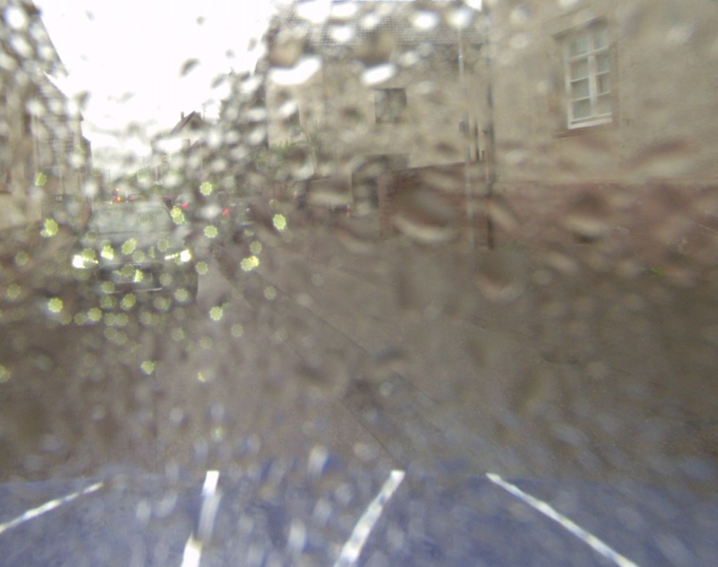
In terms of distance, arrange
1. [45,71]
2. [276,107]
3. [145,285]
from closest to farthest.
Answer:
1. [145,285]
2. [45,71]
3. [276,107]

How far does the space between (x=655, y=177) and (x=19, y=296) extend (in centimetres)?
951

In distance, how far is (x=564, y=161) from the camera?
9.39 metres

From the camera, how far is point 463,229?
12.2 meters

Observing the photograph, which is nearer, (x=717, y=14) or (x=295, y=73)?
(x=717, y=14)

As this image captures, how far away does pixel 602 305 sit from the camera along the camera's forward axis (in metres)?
7.36

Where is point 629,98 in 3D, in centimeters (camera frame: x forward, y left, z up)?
(809, -339, 249)

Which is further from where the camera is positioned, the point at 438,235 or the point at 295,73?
the point at 295,73

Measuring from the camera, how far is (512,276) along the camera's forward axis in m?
9.45

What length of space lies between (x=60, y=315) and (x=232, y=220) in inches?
294

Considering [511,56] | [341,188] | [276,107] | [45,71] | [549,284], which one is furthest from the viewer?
[276,107]

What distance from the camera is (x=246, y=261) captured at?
12.3m

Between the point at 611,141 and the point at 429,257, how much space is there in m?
3.97

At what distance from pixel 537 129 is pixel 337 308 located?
477 cm

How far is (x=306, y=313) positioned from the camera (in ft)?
24.5

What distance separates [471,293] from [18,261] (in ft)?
26.9

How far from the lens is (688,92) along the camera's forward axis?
24.1ft

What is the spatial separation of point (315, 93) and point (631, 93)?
14731 millimetres

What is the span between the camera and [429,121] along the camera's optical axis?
22.1 m

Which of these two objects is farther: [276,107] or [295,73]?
[276,107]

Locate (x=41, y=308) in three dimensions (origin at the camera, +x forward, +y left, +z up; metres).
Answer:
(7.50, 4.77, -0.47)

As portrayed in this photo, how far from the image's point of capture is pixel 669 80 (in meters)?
7.52

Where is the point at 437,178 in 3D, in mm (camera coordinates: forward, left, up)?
(12683, -1556, 2323)
